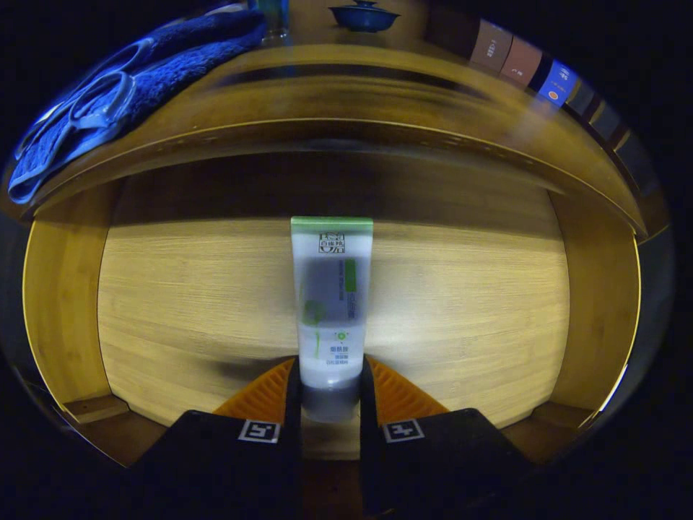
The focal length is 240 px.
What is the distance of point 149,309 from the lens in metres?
0.13

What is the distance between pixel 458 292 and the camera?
0.14 metres

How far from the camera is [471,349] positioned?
0.14 meters

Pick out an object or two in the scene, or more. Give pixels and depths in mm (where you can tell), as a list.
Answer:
- blue towel (155, 79)
- white tube (330, 302)
- dark blue lidded bowl (364, 15)
- open drawer (465, 310): 142 mm

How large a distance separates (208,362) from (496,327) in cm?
20.9

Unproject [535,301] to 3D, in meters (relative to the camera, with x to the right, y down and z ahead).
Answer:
(0.158, 0.037, 0.146)

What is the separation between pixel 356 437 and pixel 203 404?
4.87 inches

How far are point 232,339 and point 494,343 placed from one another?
18.5cm

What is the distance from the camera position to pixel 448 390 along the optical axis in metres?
0.14

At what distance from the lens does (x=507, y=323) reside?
0.470 feet

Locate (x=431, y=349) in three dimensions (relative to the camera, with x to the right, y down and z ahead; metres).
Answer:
(0.057, 0.066, 0.138)

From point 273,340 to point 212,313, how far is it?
4.5 cm

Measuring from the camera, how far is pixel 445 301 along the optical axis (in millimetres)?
141

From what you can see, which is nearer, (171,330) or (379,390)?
(379,390)

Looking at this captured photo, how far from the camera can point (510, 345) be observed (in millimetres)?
142

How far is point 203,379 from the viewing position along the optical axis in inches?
5.02

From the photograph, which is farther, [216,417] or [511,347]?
[511,347]

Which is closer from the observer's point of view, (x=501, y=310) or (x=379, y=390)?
(x=379, y=390)
